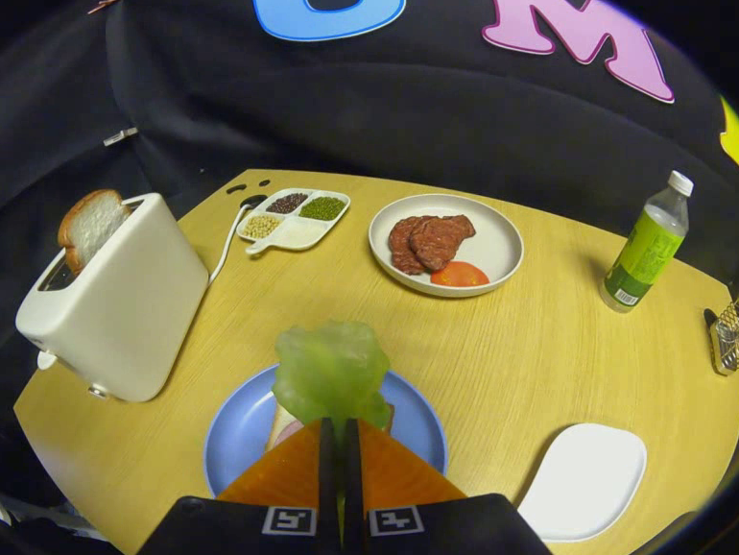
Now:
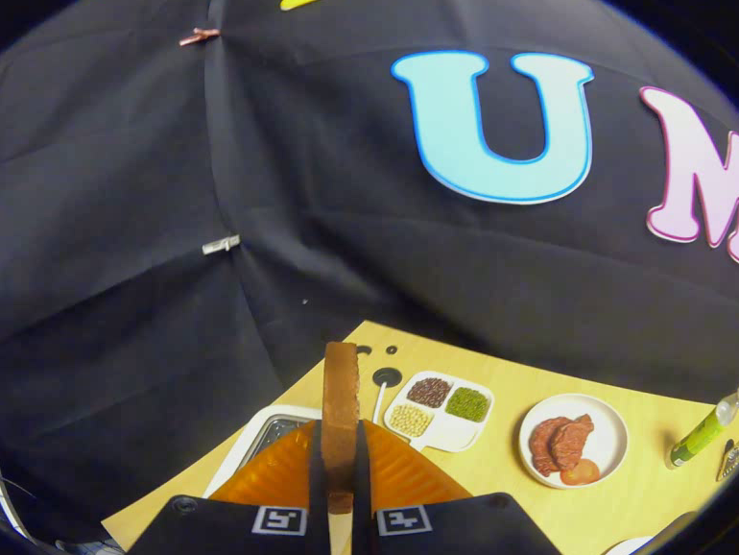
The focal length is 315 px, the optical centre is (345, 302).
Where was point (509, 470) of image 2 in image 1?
[362, 268]
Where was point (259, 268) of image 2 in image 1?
[158, 150]
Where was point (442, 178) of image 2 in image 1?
[279, 34]
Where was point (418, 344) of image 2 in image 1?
[291, 175]
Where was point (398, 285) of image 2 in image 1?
[268, 132]
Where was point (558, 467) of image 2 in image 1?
[421, 263]
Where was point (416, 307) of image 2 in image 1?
[293, 150]
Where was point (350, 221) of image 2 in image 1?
[219, 87]
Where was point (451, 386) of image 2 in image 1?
[309, 197]
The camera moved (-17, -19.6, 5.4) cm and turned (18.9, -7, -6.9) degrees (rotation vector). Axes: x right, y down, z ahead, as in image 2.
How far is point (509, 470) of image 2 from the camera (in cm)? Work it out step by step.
In image 1: (362, 268)
Lens distortion: too large to triangulate
Depth ≈ 35.1 cm
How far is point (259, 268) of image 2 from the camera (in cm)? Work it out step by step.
In image 1: (158, 150)
Lens distortion: too large to triangulate
Depth ≈ 85.0 cm
